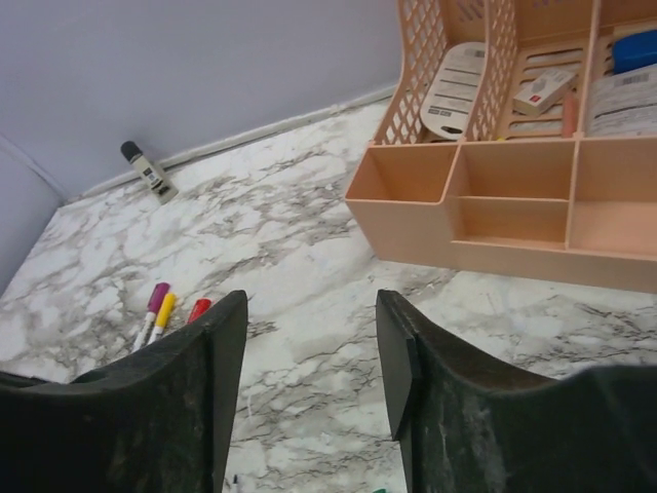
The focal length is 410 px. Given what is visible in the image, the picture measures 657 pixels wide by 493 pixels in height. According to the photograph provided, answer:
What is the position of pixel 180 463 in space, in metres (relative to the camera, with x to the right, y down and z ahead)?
(-0.028, 0.041, 0.076)

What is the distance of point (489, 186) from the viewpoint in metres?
0.335

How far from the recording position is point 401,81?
0.396 m

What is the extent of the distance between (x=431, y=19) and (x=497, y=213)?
267mm

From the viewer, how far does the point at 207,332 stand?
100 mm

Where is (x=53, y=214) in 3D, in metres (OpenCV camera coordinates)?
(-0.550, -0.068, 0.796)

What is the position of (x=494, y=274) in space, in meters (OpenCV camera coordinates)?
(0.136, 0.022, 0.335)

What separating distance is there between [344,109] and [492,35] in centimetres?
24.5

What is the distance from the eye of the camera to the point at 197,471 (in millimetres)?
85

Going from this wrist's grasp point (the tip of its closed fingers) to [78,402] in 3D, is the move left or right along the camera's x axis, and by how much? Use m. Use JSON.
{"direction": "left", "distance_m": 0.022}

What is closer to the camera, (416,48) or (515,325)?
(515,325)

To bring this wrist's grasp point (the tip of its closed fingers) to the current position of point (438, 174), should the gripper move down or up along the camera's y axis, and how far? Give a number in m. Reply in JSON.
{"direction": "up", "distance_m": 0.082}

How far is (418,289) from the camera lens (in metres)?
0.356

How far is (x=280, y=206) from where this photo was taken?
0.502m

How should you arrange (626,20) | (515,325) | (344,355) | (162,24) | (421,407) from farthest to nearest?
(162,24) → (626,20) → (344,355) → (515,325) → (421,407)

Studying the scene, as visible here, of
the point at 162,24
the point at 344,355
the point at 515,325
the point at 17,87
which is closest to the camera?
the point at 515,325

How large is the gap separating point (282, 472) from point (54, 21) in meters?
0.623

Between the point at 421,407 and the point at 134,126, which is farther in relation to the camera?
the point at 134,126

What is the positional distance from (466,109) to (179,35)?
1.278 ft

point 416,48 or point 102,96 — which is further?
point 102,96

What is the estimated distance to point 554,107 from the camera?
411mm

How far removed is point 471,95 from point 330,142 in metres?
0.186

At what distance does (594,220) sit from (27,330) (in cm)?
69.9

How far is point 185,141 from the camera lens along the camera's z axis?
26.94 inches

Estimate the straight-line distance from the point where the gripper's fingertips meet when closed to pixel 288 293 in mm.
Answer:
269

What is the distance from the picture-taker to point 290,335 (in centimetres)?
38.3

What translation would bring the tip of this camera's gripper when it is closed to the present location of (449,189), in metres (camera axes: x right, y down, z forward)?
(0.094, -0.061, 0.147)
